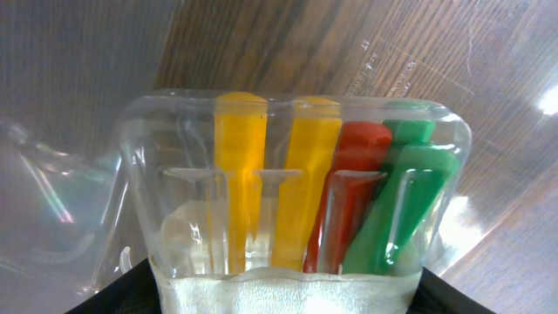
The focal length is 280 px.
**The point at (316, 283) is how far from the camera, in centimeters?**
approx. 6.1 centimeters

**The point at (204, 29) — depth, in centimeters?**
approx. 9.2 centimeters

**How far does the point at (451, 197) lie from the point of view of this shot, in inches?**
approx. 5.0 inches

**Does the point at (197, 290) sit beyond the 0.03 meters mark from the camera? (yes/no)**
yes

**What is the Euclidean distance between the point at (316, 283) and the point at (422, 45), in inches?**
approx. 3.3 inches

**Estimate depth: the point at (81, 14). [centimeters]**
approx. 8.9 centimeters

